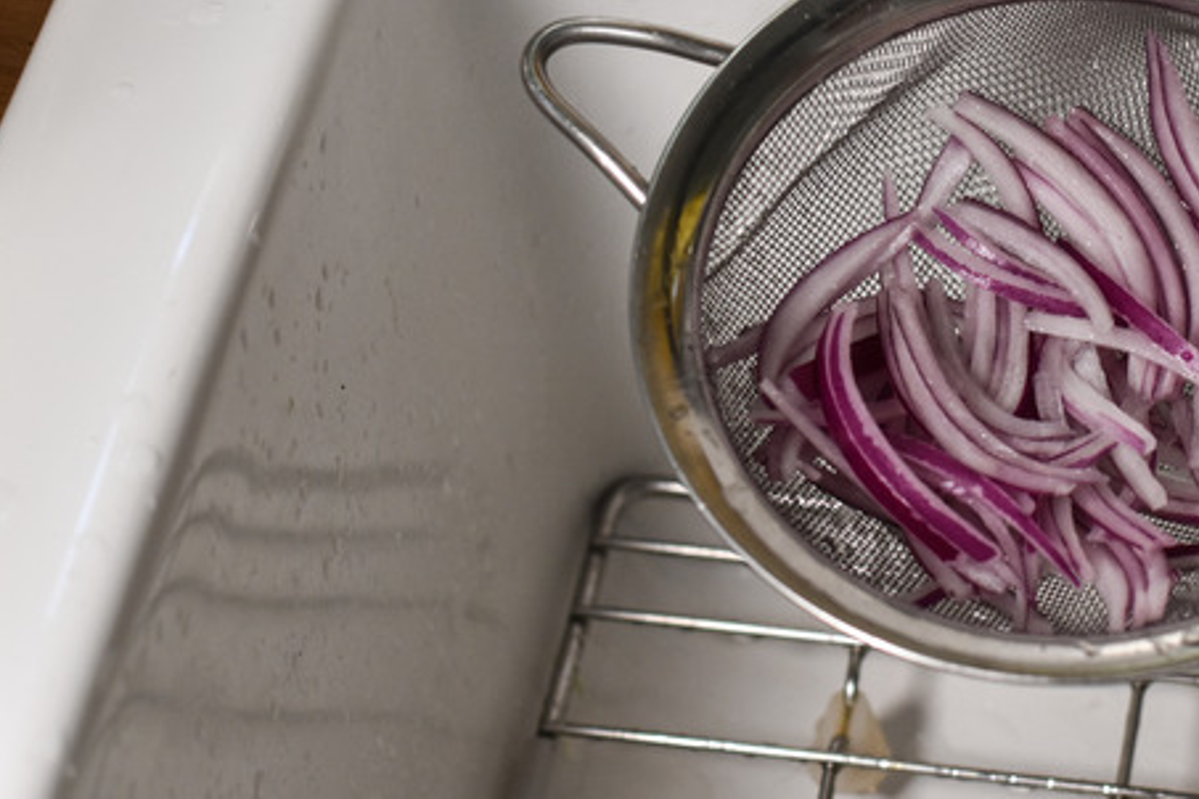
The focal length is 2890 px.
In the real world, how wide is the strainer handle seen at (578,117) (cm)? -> 3.6 centimeters.
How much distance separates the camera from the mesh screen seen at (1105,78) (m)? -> 0.573 meters.
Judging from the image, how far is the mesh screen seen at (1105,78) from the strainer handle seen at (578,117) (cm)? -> 10.7 centimeters.
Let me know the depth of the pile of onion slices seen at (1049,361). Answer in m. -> 0.574 meters.
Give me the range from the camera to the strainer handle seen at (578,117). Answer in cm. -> 53.2 centimeters.
